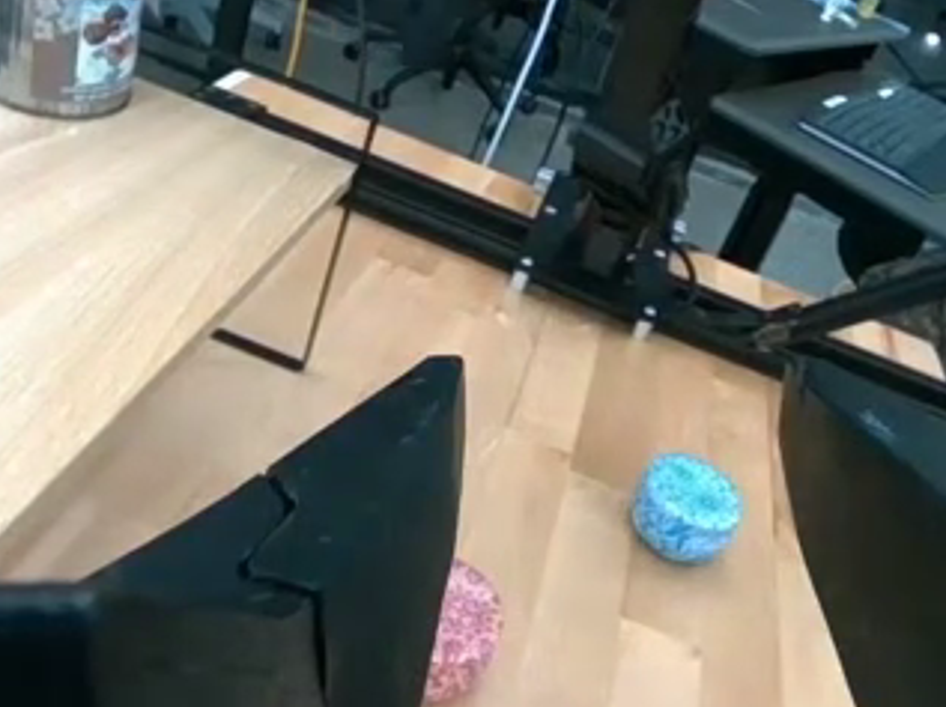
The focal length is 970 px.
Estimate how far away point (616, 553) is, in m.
0.566
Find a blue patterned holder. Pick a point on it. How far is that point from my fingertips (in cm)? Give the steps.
Where the fingertips would meet: at (620, 400), depth ≈ 11.0 cm
Blue patterned holder: at (684, 514), depth ≈ 55.8 cm
Ahead = object depth - fingertip depth = 55.8 - 11.0 = 44.8 cm
Right of the fingertips ≈ 7.9 cm
Down from the fingertips ≈ 14.4 cm
Distance = √(ahead² + right² + down²) = √(44.8² + 7.9² + 14.4²) = 47.7 cm
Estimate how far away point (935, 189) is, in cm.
114.3
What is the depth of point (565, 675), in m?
0.480
